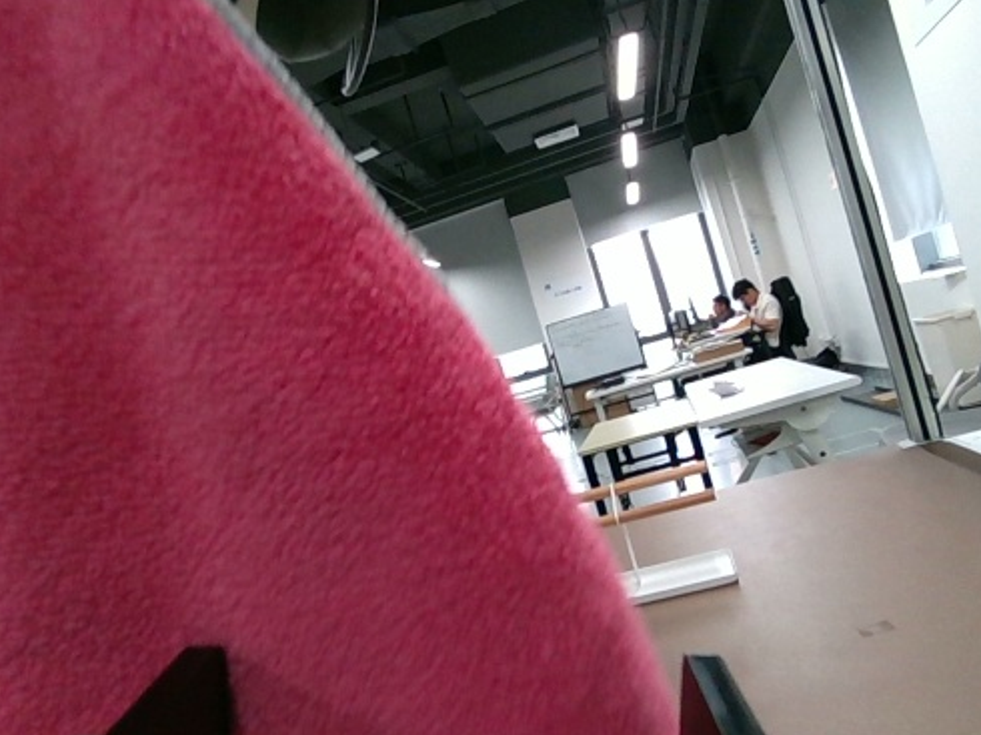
Figure out whether the cloth near 265,463 lies left or right of the hand. -> left
Should the gripper go up or down in the onboard camera view so it's aimed squarely at the cloth near 265,463? -> up
